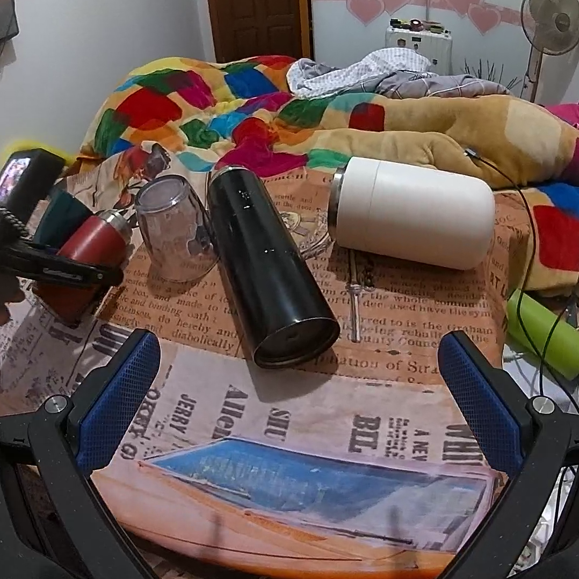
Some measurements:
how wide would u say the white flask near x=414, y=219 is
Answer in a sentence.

The real width of the white flask near x=414, y=219 is roughly 7.8 cm.

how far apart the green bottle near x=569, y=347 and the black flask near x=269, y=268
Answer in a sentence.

A straight line from the green bottle to the black flask near x=269, y=268 would be 40.4 cm long.

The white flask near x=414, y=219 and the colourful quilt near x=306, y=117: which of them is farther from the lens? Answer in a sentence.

Comparing the white flask near x=414, y=219 with the colourful quilt, the object at greater depth is the colourful quilt.

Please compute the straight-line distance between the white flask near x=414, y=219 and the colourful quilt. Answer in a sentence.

A string stretched from the white flask near x=414, y=219 to the colourful quilt would measure 55.1 cm.

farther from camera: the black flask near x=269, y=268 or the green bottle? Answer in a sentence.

Of the pair the black flask near x=269, y=268 and the green bottle, the one farther out is the green bottle.

